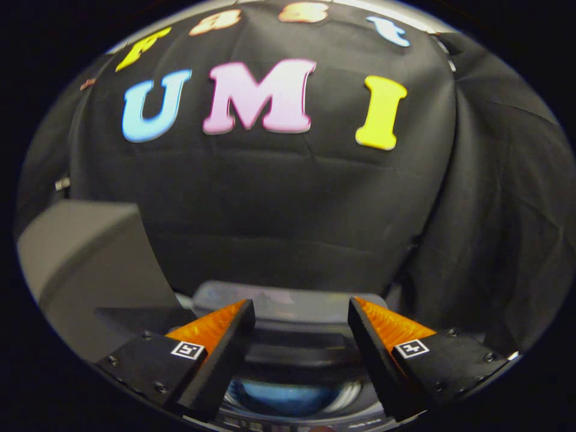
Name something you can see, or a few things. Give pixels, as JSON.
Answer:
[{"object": "washing machine", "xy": [298, 354]}, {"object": "grey lid", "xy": [88, 258]}]

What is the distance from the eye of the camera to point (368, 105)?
485mm

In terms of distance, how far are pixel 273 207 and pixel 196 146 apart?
0.342 meters

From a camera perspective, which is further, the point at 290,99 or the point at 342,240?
the point at 342,240

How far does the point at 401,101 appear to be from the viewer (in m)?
0.463

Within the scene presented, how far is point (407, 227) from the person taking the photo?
24.35 inches

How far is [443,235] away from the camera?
1.810 ft

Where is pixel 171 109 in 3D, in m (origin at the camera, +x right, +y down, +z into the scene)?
(-0.408, -0.419, 0.486)

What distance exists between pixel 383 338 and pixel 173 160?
2.318 ft

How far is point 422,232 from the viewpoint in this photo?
2.085 feet

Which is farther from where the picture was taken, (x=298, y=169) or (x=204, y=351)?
(x=298, y=169)

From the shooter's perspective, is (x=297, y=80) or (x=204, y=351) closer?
(x=204, y=351)

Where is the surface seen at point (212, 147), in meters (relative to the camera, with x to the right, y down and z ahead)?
(-0.238, -0.242, 0.546)

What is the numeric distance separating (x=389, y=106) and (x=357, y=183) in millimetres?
328

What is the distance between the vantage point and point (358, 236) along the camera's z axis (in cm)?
63.3

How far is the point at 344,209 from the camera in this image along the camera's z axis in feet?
1.975

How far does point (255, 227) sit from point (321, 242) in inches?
8.77

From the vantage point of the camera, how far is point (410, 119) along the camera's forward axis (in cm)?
49.1
